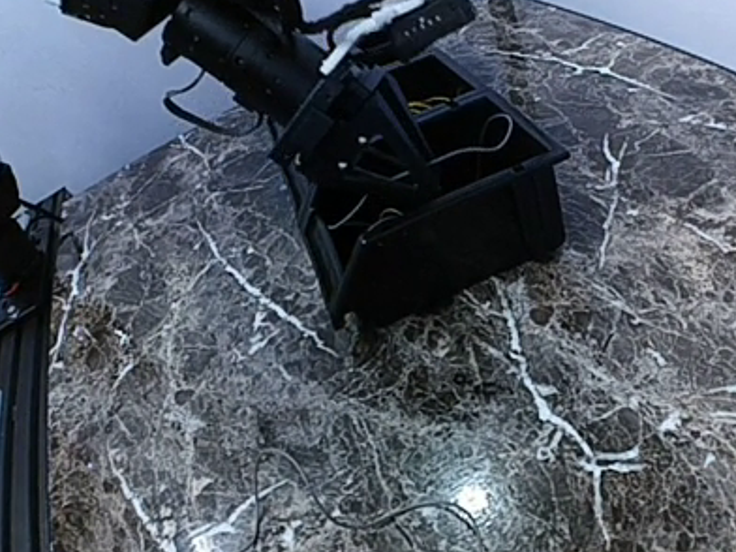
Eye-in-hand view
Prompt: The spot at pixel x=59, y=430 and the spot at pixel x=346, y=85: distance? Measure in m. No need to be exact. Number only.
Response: 0.35

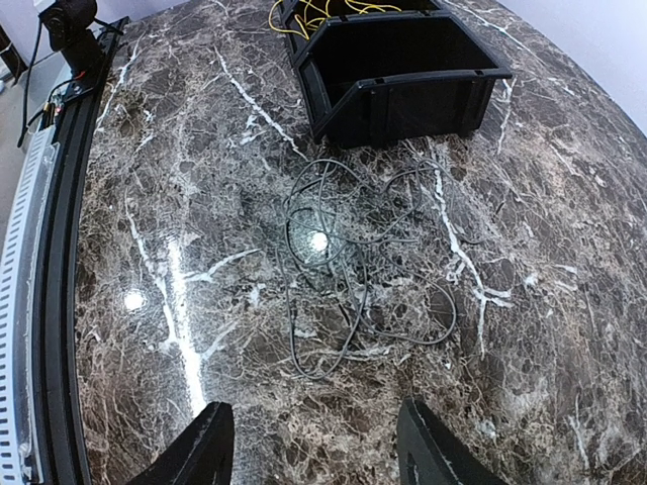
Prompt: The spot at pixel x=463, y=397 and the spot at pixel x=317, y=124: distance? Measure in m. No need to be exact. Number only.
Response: 0.24

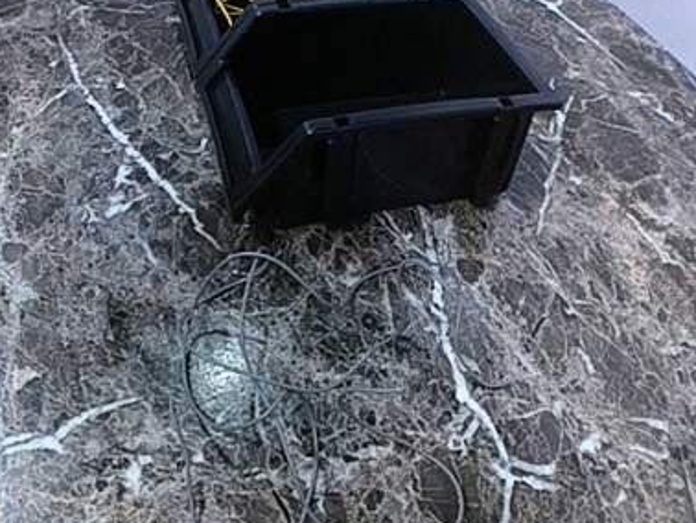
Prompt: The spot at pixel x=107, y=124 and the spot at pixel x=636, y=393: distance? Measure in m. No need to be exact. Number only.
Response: 0.36

